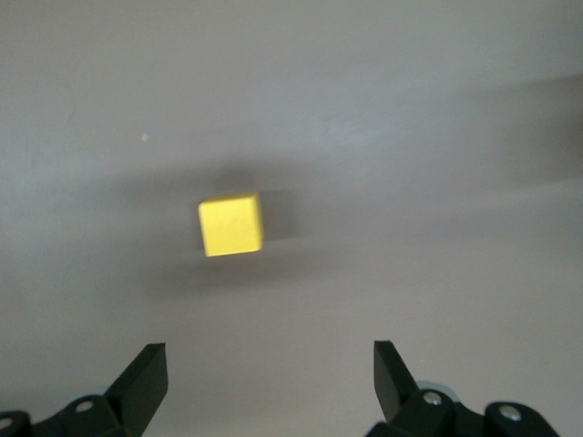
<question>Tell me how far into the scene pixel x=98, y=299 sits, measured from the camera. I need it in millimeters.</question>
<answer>380mm</answer>
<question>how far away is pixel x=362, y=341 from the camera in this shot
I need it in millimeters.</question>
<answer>395mm</answer>
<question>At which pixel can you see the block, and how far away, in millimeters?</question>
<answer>x=232, y=227, 320mm</answer>
